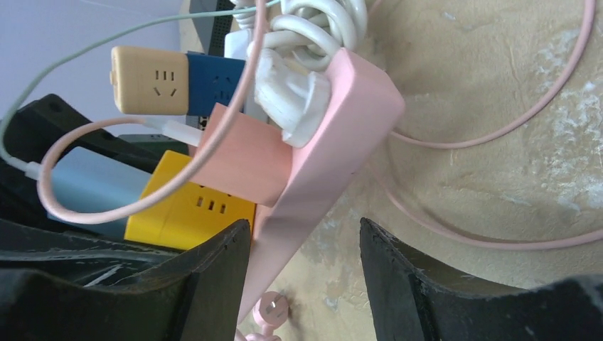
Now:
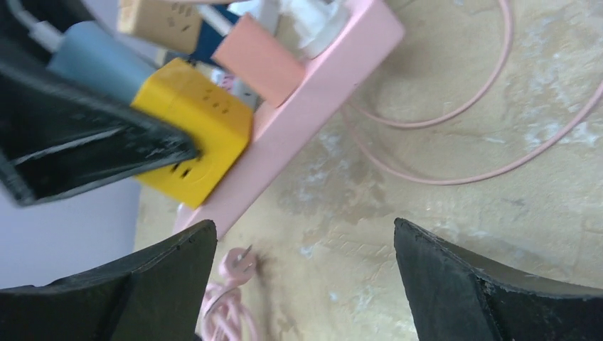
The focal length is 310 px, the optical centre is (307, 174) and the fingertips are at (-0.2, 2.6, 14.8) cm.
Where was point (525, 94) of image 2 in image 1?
[551, 141]
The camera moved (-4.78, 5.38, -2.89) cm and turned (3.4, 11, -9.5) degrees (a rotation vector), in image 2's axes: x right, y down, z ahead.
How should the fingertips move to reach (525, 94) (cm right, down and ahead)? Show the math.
In image 1: (551, 141)
Lens distortion: small
Corrected for the turn = (551, 141) rotated by (-3.4, -11, 9.5) degrees = (467, 194)
Shift in y = 194 − 94 = 100 px
Pixels from centre = 194 − 174 = 20 px
Depth = (focal length × move down − pixels from centre × move ahead) / shift = (310 × 5.38 − 20 × (-2.89)) / 100 = (1667.8 − (-57.8)) / 100 = 1725.6 / 100 = 17.3 cm
Right of the camera ≈ 12.4 cm
Down from the camera ≈ -4.5 cm
From the fingertips = (right, down, depth) − fingertips = (12.4, -4.5, 17.3) − (-0.2, 2.6, 14.8) = (12.6, -7.1, 2.5) cm
If I closed now, would that point be between the fingertips? no
